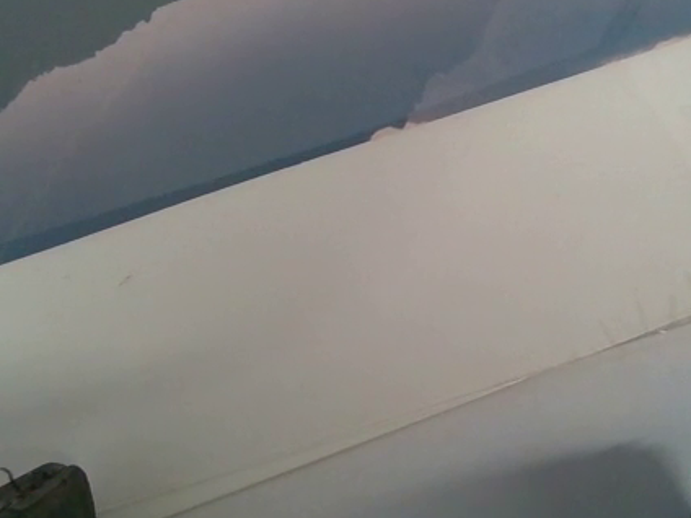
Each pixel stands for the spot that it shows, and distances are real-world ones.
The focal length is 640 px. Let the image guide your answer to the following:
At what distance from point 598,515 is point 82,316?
0.09 m

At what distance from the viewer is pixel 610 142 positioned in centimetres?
11.8

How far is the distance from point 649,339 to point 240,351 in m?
0.07

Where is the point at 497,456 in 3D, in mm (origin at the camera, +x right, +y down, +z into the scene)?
(25, 32, 101)

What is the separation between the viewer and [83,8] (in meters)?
0.13

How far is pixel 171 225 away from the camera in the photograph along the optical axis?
4.60 inches

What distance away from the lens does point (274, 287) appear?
0.11 meters

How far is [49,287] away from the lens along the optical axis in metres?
0.11

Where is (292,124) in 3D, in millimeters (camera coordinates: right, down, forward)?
(-10, -25, 123)

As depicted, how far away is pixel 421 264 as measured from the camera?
11.2cm

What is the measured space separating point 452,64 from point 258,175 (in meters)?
0.04

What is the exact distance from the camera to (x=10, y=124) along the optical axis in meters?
0.12

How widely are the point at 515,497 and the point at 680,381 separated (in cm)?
3.4

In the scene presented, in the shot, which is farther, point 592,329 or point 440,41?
point 440,41

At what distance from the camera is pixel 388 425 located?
0.340 feet

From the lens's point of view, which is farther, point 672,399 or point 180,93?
point 180,93

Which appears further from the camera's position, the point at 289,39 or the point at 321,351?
the point at 289,39

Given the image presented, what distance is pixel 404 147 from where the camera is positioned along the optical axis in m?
0.12

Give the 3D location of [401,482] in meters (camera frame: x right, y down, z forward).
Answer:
(0.009, 0.036, 0.101)

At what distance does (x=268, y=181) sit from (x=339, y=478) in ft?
0.18
